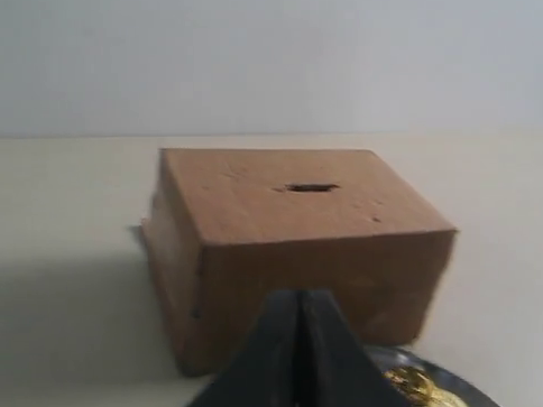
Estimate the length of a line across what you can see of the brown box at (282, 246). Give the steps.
True size ~ 22.8 cm
Endpoints: (151, 266), (447, 222)
Size in pixels = sqrt((447 - 151)**2 + (266 - 222)**2) = 299 px
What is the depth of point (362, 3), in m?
0.731
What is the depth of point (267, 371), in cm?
8.3
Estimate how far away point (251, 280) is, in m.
0.348
